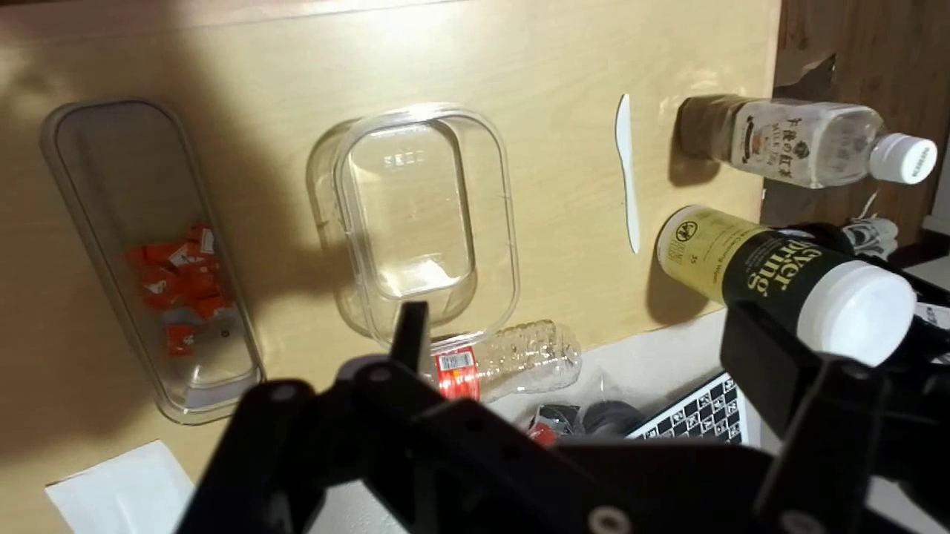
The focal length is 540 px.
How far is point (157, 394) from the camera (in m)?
0.470
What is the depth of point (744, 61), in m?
0.538
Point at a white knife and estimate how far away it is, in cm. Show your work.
Position in the image: (625, 143)
Endpoints: (620, 100), (632, 250)
Span in pixels = √((632 - 620)² + (250 - 100)²) = 150 px
Real span ≈ 15.4 cm
Distance = focal length × real span / span in pixels = 540 × 15.4 / 150 = 55.4 cm
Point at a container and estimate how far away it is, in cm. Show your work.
Position in the image: (116, 150)
Endpoints: (100, 280), (219, 228)
Span in pixels = √((219 - 100)² + (280 - 228)²) = 130 px
Real span ≈ 9.9 cm
Distance = focal length × real span / span in pixels = 540 × 9.9 / 130 = 41.1 cm
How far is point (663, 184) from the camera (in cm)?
55.8
